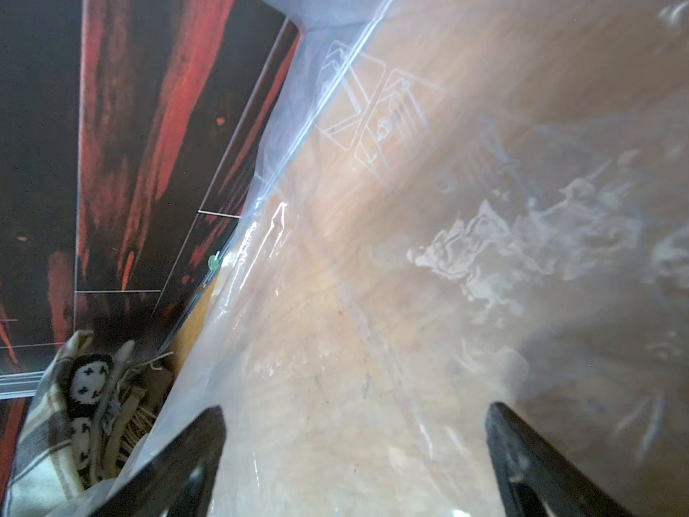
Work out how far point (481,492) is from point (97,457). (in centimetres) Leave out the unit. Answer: 54.2
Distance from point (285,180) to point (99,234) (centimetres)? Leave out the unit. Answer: 26.0
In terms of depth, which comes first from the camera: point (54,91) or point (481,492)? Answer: point (481,492)
